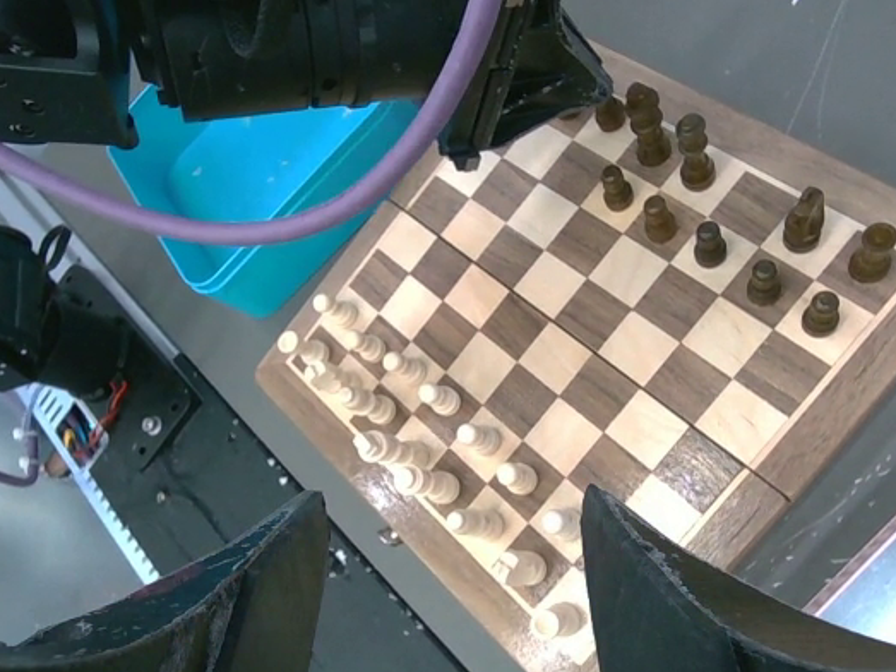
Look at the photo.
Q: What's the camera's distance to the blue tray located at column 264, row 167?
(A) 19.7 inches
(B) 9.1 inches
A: A
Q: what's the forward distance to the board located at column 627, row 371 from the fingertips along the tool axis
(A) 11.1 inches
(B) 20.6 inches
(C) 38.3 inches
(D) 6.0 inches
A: D
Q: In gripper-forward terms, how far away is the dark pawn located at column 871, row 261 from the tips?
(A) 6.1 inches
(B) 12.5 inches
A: A
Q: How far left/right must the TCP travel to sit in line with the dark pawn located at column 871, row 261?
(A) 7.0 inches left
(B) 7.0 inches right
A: B
